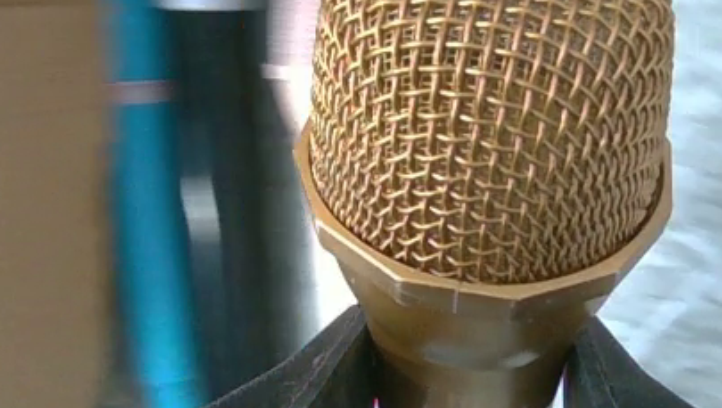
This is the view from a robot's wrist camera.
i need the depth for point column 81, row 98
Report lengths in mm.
299 mm
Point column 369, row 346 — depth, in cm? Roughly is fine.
13 cm
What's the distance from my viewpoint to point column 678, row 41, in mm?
246 mm
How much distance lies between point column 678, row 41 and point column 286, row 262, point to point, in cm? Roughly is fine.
19 cm
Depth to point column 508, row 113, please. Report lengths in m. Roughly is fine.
0.09 m
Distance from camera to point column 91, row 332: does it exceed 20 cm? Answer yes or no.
yes
